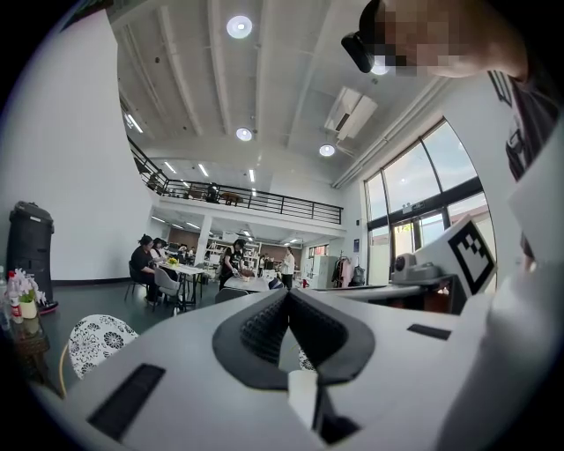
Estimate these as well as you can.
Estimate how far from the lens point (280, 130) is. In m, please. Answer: Approximately 4.82 meters
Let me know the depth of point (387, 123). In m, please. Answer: Approximately 2.83 meters
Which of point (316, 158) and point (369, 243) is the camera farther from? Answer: Point (316, 158)
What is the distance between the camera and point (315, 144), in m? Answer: Approximately 5.10 meters
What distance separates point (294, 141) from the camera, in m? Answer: Approximately 5.13 meters
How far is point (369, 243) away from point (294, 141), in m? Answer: Approximately 4.98 meters
